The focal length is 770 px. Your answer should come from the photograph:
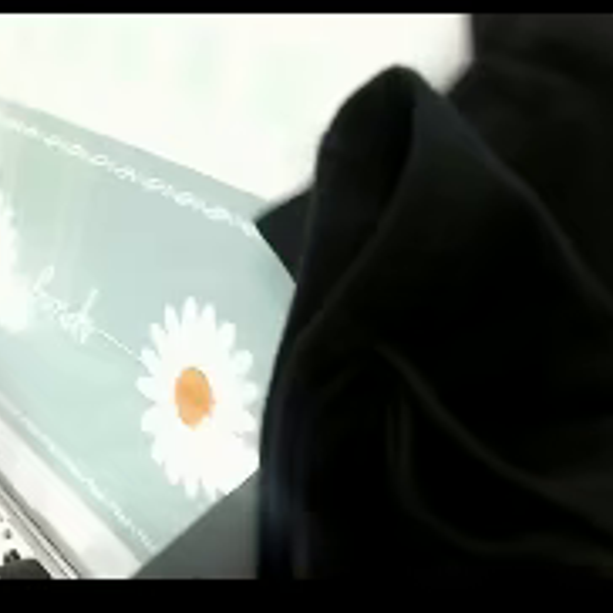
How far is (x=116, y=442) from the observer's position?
22.04 inches

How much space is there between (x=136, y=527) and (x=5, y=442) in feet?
0.721

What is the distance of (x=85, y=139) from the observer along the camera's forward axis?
1.916 feet

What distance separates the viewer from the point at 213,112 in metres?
0.477

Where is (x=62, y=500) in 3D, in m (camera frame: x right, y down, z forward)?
(-0.200, 0.159, 0.620)

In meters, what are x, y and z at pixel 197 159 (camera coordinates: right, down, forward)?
(-0.069, -0.092, 0.488)

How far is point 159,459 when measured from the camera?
521mm

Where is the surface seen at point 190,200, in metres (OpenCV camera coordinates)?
(-0.074, -0.068, 0.494)

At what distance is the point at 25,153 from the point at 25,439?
24.8cm

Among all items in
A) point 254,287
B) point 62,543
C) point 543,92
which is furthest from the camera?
point 62,543

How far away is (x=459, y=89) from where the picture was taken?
13.43 inches

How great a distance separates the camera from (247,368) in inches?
17.87

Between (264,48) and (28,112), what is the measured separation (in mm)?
288

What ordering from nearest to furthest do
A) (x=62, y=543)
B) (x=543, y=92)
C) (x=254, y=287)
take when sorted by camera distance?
(x=543, y=92), (x=254, y=287), (x=62, y=543)

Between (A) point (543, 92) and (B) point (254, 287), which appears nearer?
(A) point (543, 92)

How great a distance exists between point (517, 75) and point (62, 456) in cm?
46.2

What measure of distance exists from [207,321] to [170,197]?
3.55 inches

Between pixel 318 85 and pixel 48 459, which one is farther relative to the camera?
pixel 48 459

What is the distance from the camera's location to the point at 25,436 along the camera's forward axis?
2.185 feet

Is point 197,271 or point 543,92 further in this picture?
point 197,271

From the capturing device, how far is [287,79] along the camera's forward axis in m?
0.432

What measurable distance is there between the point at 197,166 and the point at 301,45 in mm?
105

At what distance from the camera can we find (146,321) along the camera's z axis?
0.530 m
